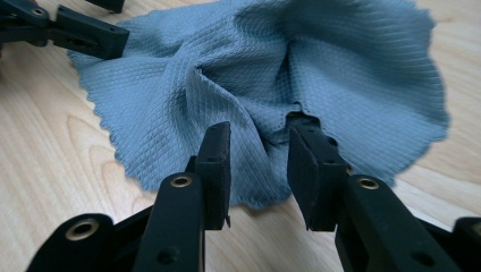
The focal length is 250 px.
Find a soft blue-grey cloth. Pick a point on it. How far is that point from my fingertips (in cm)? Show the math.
Where the fingertips would meet: at (259, 154), depth ≈ 11.2 cm
Soft blue-grey cloth: at (243, 62), depth ≈ 13.3 cm
Ahead = object depth - fingertip depth = 13.3 - 11.2 = 2.1 cm
Right of the fingertips ≈ -0.7 cm
Down from the fingertips ≈ -4.8 cm
Total distance = √(ahead² + right² + down²) = √(2.1² + (-0.7)² + (-4.8)²) = 5.3 cm
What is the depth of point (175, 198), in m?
0.064
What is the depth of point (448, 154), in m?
0.122
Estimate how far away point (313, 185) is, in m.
0.076
